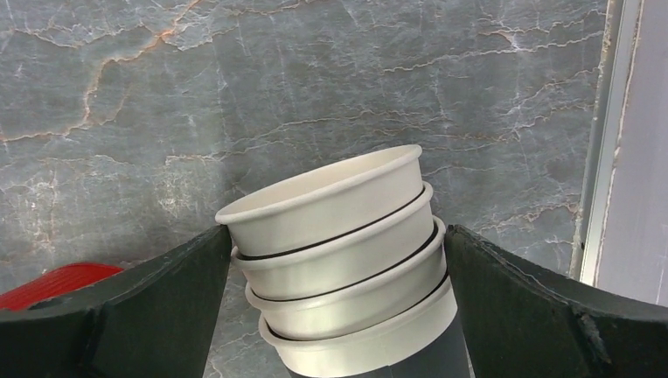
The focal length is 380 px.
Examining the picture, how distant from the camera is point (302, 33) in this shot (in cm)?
19.9

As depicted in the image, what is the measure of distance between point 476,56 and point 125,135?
19.5 centimetres

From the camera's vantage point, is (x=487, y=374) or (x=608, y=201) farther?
(x=608, y=201)

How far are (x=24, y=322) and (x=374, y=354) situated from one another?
102 millimetres

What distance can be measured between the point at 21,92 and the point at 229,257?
167 mm

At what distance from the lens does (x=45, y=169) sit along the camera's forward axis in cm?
21.5

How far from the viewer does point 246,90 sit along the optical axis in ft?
0.67

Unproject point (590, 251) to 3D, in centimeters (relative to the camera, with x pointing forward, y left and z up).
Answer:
(22.5, -15.6, -3.8)

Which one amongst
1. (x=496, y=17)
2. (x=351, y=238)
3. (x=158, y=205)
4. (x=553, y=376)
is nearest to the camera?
(x=553, y=376)

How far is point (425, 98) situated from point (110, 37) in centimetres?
17.2

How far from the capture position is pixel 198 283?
0.381ft

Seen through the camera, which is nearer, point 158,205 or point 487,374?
point 487,374

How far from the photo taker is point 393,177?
0.13m

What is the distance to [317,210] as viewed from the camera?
0.12m

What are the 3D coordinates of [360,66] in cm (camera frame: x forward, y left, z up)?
(20.0, -1.4, 6.5)

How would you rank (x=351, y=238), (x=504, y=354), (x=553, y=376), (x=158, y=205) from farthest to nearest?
(x=158, y=205)
(x=351, y=238)
(x=504, y=354)
(x=553, y=376)

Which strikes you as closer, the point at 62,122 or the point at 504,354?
the point at 504,354

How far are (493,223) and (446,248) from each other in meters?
0.08

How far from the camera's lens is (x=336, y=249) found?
122 mm

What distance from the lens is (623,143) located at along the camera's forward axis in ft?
0.74

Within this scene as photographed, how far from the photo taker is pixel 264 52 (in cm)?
20.2

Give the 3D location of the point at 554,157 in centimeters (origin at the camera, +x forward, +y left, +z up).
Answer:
(20.1, -12.0, 1.7)

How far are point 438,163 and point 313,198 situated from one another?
0.350 ft
